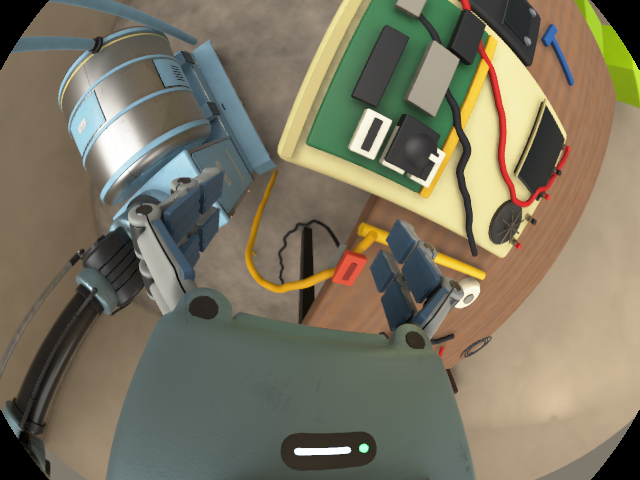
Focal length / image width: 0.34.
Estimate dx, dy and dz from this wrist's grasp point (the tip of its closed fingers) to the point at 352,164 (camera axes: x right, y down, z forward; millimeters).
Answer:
(49, -81, 103)

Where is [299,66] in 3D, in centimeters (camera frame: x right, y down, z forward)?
(-9.5, -80.0, 78.1)

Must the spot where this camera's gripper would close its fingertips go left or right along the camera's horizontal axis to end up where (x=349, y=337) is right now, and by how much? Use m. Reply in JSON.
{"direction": "right", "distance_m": 0.019}

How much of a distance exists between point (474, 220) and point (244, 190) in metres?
0.658

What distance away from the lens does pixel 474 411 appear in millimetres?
1027

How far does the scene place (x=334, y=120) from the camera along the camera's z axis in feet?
0.705

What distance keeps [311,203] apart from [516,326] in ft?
5.602

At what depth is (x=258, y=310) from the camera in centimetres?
160.1

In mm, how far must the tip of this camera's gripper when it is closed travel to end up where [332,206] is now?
1045

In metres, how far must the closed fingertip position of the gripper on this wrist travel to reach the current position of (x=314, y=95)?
0.154

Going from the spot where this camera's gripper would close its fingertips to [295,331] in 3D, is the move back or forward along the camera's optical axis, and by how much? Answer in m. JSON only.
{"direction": "back", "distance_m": 0.094}

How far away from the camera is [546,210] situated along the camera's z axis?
35.1 cm

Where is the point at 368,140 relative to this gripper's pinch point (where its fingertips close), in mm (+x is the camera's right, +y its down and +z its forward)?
(61, -93, 59)

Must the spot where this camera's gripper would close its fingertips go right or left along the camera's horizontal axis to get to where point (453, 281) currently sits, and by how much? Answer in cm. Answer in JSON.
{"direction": "right", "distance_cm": 8.0}

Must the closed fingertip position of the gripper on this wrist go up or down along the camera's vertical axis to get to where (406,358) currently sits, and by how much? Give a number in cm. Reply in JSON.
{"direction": "down", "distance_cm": 4.4}

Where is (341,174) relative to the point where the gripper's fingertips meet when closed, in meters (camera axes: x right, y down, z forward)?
(0.036, -0.070, 0.111)

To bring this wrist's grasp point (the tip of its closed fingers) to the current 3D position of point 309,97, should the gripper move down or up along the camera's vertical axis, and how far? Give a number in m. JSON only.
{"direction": "up", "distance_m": 0.143}

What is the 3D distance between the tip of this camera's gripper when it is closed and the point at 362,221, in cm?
24.1

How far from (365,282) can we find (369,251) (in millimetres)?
76

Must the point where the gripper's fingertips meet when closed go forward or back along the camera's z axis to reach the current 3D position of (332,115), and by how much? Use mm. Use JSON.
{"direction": "forward", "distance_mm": 64}
